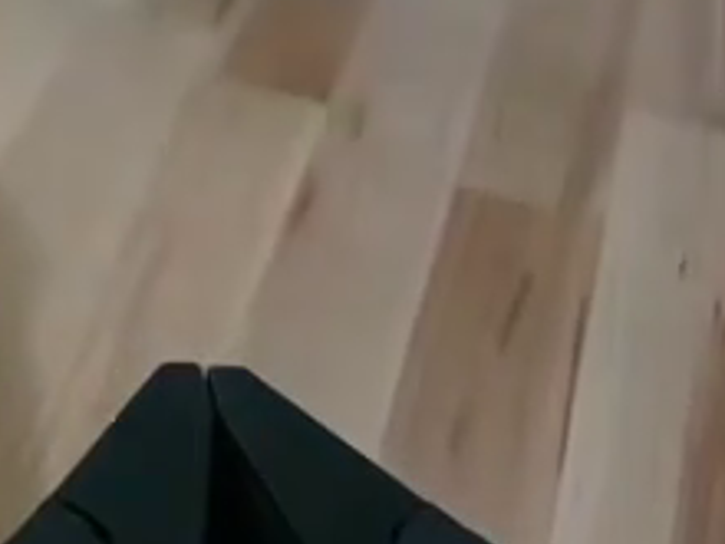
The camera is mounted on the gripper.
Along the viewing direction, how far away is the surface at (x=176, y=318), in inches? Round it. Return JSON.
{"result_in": 12}

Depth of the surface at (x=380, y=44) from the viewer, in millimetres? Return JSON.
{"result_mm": 368}

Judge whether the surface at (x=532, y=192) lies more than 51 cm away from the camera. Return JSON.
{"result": false}

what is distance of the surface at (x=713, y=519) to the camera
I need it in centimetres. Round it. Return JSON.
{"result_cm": 29}

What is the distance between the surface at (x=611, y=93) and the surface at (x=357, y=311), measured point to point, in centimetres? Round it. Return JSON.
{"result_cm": 12}

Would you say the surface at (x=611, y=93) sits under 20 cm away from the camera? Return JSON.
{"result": false}

